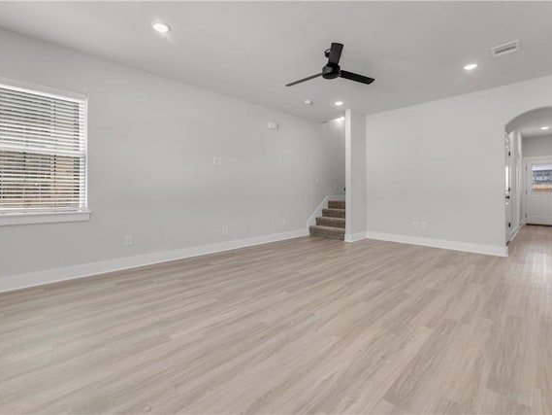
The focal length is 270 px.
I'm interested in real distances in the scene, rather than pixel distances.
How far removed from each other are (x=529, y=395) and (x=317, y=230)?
16.6 feet

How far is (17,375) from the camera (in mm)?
1566

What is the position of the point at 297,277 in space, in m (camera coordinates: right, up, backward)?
(0.27, -0.88, -3.40)

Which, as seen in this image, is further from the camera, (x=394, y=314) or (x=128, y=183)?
(x=128, y=183)

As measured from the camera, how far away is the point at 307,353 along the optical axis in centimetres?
179

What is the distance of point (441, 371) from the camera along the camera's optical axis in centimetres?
161

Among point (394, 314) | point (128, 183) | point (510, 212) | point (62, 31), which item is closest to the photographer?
point (394, 314)

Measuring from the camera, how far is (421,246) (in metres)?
5.30

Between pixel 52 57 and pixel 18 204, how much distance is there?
1.77 metres

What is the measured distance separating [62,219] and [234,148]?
2847mm

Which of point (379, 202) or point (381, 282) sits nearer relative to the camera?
point (381, 282)

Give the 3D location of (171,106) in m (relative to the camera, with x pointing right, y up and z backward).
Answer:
(-1.63, 1.57, -4.18)

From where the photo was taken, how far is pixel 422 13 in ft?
8.60

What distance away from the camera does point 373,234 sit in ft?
20.1

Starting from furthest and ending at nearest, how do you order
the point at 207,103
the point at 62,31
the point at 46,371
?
the point at 207,103, the point at 62,31, the point at 46,371

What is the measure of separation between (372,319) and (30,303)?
3211 millimetres

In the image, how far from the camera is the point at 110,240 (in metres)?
3.64

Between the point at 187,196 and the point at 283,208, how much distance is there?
2327 mm

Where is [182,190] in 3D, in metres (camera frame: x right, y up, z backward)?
(-1.52, 0.27, -4.37)

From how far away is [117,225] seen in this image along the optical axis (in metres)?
3.70

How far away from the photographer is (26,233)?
120 inches

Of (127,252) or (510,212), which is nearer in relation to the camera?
(127,252)

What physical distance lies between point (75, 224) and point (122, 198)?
0.63 metres
